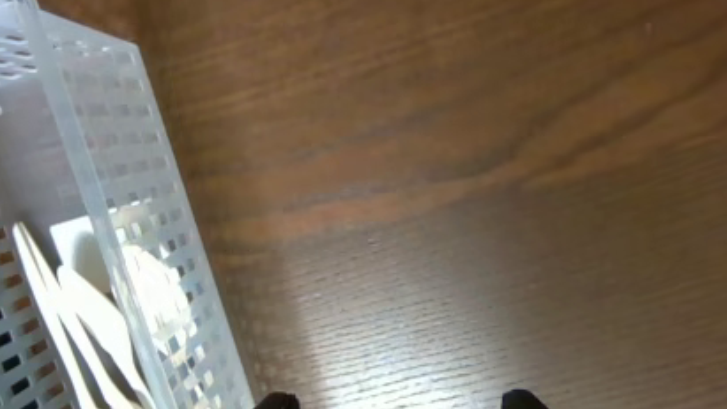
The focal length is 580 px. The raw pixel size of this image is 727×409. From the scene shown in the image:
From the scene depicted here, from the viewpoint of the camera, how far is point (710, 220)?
10.97 inches

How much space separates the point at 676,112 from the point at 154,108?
0.264 metres

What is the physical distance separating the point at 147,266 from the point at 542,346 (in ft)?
0.664

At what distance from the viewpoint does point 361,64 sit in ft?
0.963

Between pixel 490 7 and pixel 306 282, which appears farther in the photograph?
pixel 306 282

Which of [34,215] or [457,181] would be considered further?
[34,215]

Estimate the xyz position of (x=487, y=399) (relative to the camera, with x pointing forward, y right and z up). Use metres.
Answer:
(0.312, 0.069, -0.108)

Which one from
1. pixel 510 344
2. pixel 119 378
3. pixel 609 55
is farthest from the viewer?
pixel 119 378

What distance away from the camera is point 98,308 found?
12.75 inches

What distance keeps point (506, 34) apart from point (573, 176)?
7.8 cm

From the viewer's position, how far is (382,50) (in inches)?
11.44

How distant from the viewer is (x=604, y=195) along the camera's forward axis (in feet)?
0.935

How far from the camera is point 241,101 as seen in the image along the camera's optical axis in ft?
1.004

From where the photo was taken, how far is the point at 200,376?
275 mm

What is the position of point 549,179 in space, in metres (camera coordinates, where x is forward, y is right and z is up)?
(0.288, 0.095, 0.012)

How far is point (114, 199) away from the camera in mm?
236

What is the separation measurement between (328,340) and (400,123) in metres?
0.127

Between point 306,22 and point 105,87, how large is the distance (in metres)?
0.100

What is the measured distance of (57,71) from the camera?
223 mm

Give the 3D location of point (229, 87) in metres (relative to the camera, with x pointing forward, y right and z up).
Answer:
(0.306, -0.070, 0.061)

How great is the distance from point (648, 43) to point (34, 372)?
1.194 ft

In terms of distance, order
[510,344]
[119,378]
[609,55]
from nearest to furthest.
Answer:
[609,55]
[510,344]
[119,378]

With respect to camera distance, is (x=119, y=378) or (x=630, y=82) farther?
(x=119, y=378)
